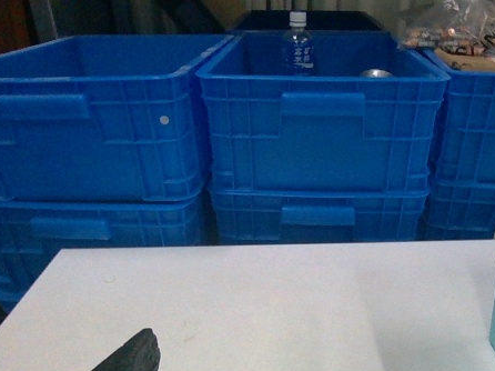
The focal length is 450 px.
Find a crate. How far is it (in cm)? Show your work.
Pixel: (332, 130)
Opposite edges: (208, 109), (434, 114)
Apparent size = sqrt((434 - 208)^2 + (114 - 109)^2) = 226 px
Real size ≈ 29.0 cm
Depth = focal length * real size / apparent size = 450 * 29.0 / 226 = 57.7 cm
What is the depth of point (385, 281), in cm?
53.5
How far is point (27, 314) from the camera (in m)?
0.480
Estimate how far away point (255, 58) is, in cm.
91.0
